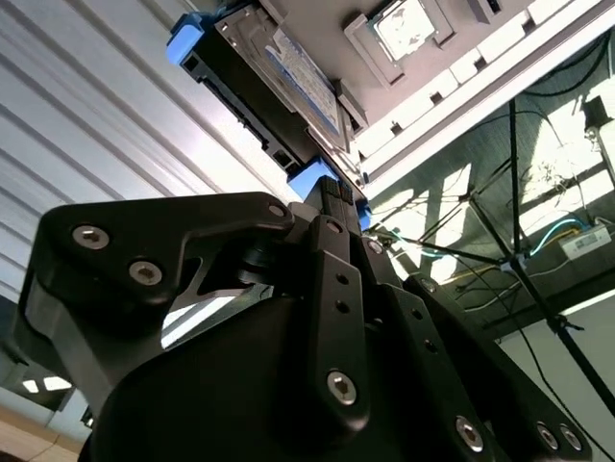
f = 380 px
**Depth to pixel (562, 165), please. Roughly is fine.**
around 1253 millimetres

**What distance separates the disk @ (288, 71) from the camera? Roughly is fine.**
around 196 millimetres

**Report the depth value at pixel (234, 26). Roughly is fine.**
around 164 millimetres

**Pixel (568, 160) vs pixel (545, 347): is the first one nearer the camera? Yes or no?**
yes

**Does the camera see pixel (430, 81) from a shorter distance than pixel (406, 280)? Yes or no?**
no

